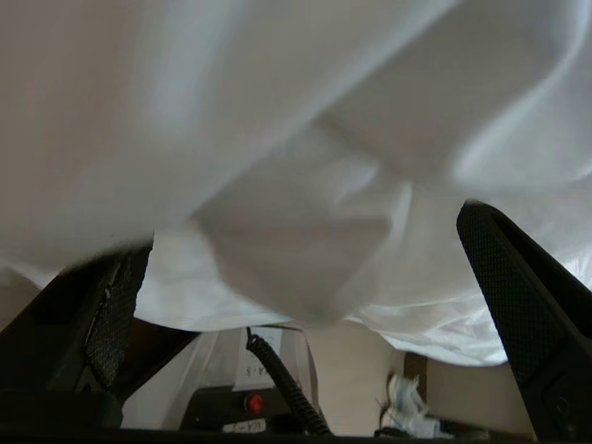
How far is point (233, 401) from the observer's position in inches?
23.86

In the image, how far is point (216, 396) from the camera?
0.594 metres

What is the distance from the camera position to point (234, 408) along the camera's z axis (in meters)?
0.602

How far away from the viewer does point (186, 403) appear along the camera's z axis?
571mm
